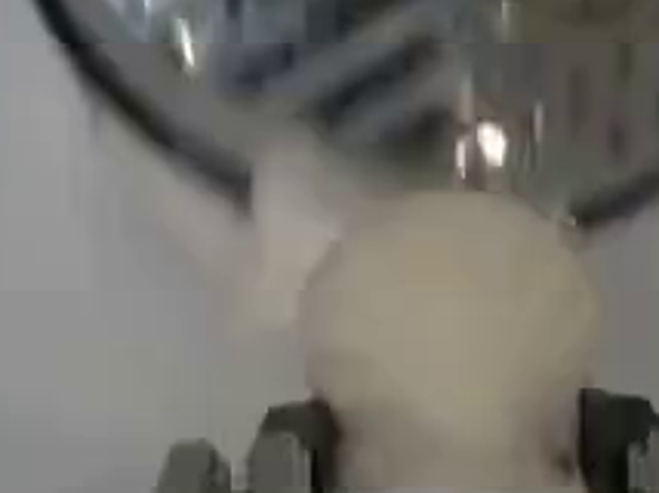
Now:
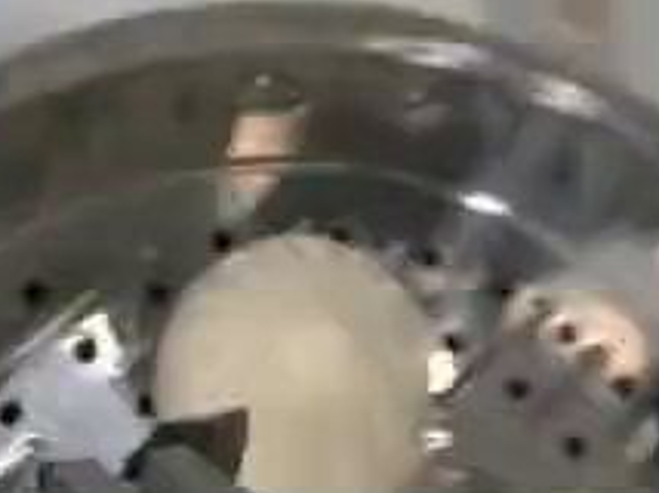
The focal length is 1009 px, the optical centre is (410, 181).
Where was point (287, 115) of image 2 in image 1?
out of view
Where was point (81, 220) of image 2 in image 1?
out of view
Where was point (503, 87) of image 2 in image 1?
out of view
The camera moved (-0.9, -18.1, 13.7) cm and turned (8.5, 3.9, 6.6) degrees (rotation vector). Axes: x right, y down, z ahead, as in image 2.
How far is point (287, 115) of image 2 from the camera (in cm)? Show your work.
Match in image 1: out of view, so can't triangulate
Depth by eye ≈ 27.9 cm
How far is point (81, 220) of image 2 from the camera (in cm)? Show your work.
Match in image 1: out of view, so can't triangulate
Depth by eye ≈ 28.0 cm
